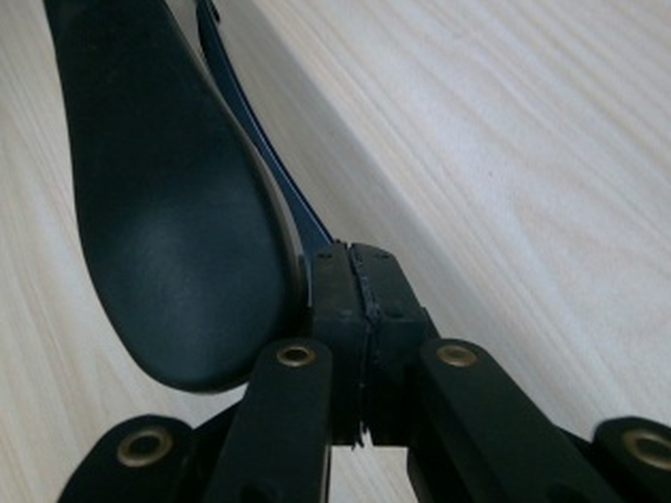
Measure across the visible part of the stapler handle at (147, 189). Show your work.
Physical size ~ 3.6 cm
Edges: (76, 217), (247, 151)
Size in pixels = sqrt((247 - 76)**2 + (217 - 151)**2) = 183 px
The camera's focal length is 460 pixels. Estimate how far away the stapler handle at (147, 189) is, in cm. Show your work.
Distance = focal length * physical size / size in pixels = 460 * 3.6 / 183 = 9.0 cm
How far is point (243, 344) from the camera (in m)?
0.081
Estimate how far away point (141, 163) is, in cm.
9.0
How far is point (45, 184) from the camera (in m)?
0.225
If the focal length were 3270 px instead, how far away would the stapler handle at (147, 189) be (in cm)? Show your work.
Distance = focal length * physical size / size in pixels = 3270 * 3.6 / 183 = 64.3 cm
